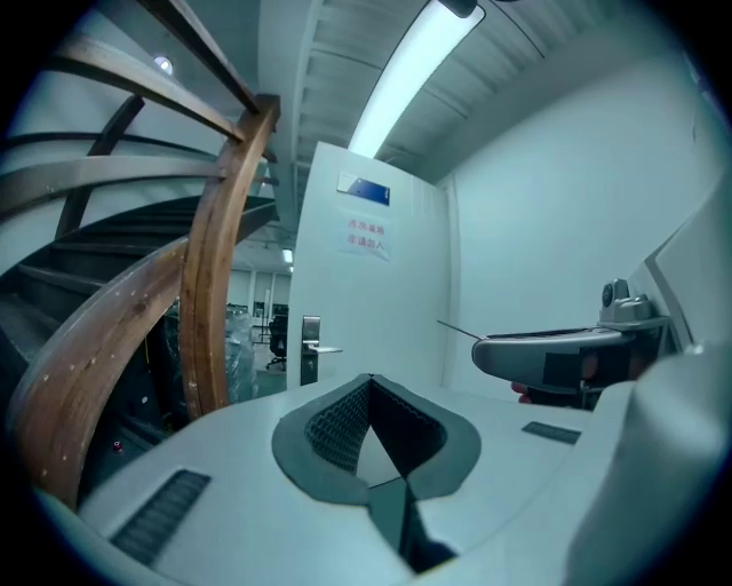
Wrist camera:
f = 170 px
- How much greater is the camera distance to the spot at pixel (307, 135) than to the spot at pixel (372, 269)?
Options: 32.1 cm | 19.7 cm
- 32.1 cm
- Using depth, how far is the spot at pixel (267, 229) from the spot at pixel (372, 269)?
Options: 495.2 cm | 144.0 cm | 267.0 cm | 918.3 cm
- 267.0 cm
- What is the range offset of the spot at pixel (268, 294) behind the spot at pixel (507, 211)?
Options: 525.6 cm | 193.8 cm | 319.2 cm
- 319.2 cm
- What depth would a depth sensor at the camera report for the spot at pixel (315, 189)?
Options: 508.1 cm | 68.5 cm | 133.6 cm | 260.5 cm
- 68.5 cm
